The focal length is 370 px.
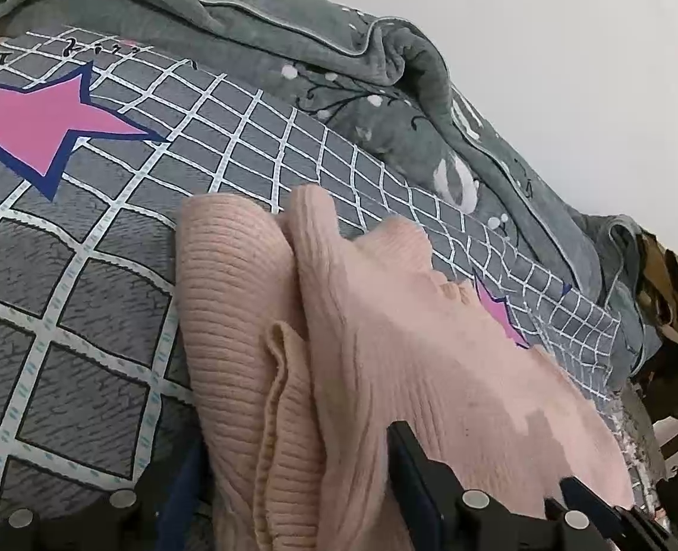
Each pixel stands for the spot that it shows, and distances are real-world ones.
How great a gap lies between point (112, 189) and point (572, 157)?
3.462 feet

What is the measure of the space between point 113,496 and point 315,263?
98 mm

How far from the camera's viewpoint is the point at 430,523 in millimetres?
66

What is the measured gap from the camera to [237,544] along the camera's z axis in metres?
0.071

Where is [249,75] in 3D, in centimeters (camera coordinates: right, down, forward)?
(-9.3, -23.2, 36.4)

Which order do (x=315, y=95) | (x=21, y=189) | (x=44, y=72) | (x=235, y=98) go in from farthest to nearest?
1. (x=315, y=95)
2. (x=235, y=98)
3. (x=44, y=72)
4. (x=21, y=189)

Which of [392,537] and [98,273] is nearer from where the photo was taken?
[392,537]

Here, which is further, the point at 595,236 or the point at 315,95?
the point at 595,236

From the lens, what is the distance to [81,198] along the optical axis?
0.421ft

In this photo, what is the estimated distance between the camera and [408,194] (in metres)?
0.435

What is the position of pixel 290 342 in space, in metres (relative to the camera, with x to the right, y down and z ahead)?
(-0.014, 0.020, 0.106)

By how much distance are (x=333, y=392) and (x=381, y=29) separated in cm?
48.3

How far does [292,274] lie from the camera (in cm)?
13.1

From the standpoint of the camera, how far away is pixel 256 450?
0.283ft

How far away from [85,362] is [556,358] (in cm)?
51.7

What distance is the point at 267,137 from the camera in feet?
1.020

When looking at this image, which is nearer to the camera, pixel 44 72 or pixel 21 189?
pixel 21 189

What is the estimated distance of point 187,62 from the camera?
29.9 centimetres

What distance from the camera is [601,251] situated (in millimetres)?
666

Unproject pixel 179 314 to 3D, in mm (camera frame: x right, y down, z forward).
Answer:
(-53, 12, 112)

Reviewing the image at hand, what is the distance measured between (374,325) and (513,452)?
87 mm

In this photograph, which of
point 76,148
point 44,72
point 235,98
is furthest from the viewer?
point 235,98

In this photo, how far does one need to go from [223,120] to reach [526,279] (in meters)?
0.479
